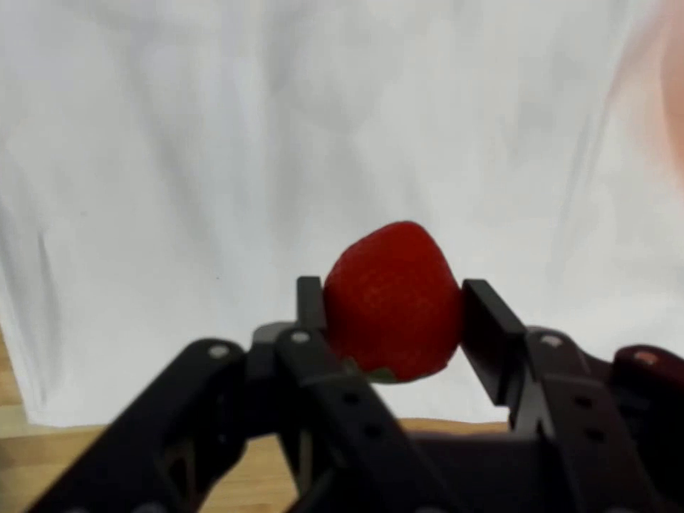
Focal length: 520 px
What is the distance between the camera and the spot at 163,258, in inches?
About 10.5in from the camera.
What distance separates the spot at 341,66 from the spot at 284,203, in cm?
Straight line: 6.9cm.
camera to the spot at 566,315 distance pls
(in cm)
29.8cm from the camera.
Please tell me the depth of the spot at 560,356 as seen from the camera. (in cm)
Estimated at 12.2cm.
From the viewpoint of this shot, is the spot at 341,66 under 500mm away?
yes
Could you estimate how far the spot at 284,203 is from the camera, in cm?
Roughly 25.7cm.
